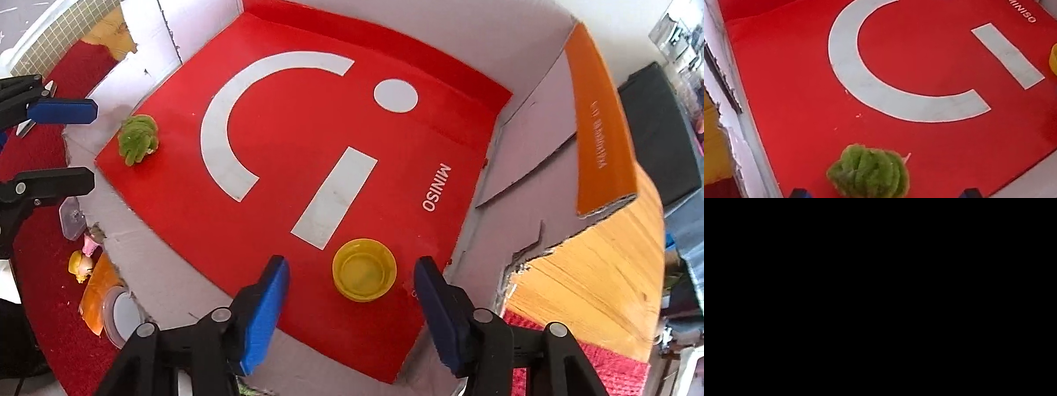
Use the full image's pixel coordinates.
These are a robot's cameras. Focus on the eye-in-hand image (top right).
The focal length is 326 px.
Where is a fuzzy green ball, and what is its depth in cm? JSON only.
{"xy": [869, 172], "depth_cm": 14.2}
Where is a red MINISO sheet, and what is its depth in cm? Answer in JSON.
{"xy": [884, 127], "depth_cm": 18.6}
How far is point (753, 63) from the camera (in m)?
0.205
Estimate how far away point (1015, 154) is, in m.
0.178
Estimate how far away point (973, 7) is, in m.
0.249
